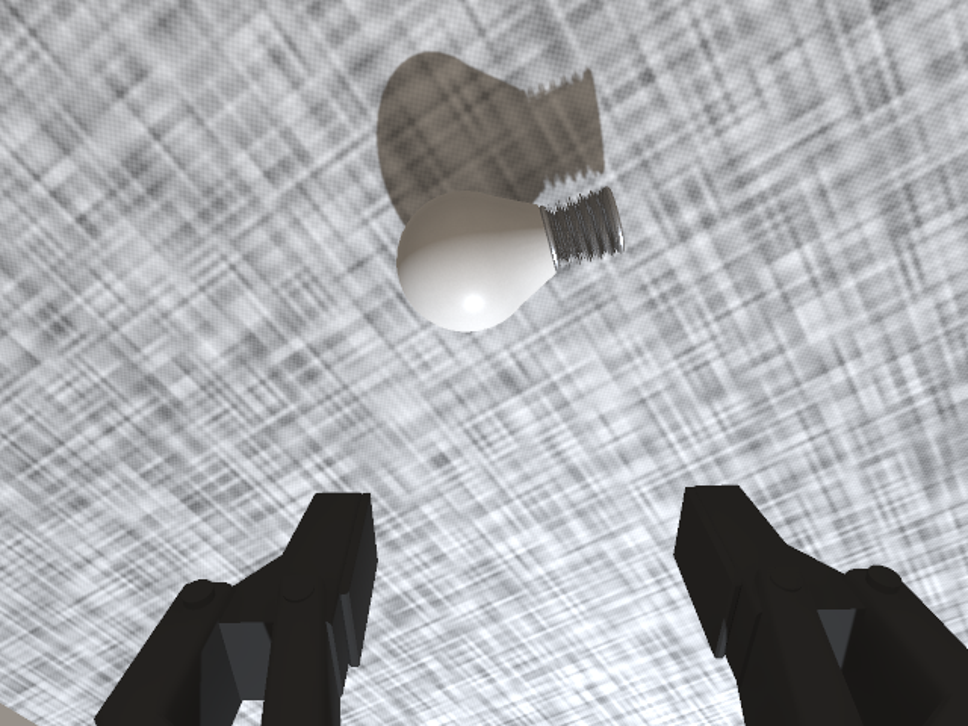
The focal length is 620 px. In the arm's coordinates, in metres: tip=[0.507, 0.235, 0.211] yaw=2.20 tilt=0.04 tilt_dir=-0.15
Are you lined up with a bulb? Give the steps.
Bulb: at (496, 253)
Going straight down, the gripper lands at: (510, 301)
Offset right in the image ≈ -0.005 m
Offset up in the image ≈ 0.019 m
Image right, in the arm's axes = (cos(yaw), sin(yaw)) = (cos(2.20), sin(2.20)) = (-0.589, 0.808)
Image up, in the arm's axes = (-sin(yaw), cos(yaw)) = (-0.808, -0.589)
Move = offset right · image right + offset up · image up = -0.005 · (-0.589, 0.808) + 0.019 · (-0.808, -0.589) = (-0.012, -0.015) m
Goal = tip + move = (0.507, 0.235) + (-0.012, -0.015) = (0.495, 0.220) m
Length of the move = √((-0.012)² + (-0.015)²) = 0.019 m
Lined up (within 0.02 m)? 0.019 < 0.02, so yes
